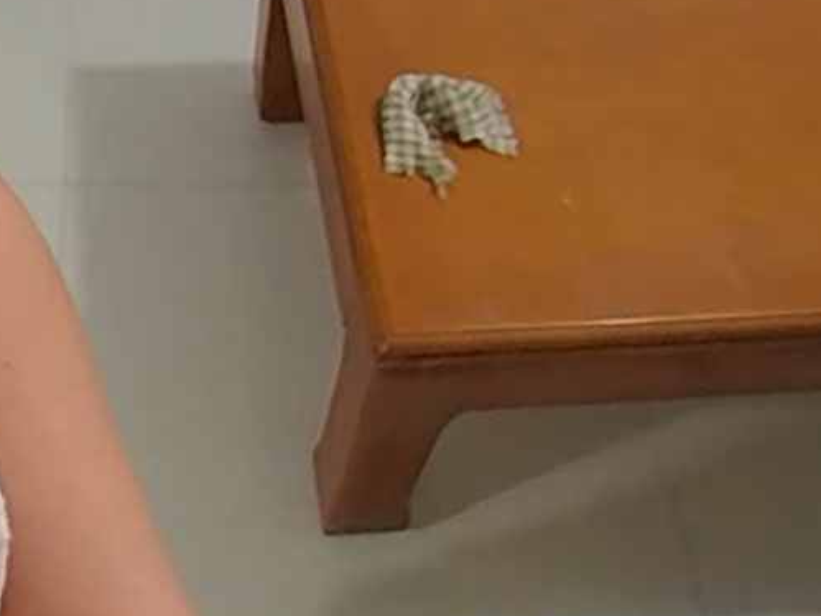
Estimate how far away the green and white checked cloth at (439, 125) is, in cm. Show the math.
Edges: (376, 133), (515, 133)
Physical span ≈ 13.9 cm
Span in the image = 515 − 376 = 139 px
Focal length ≈ 1110 px
Distance = focal length × physical span ÷ span in the image = 1110 × 13.9 ÷ 139 = 111.0 cm
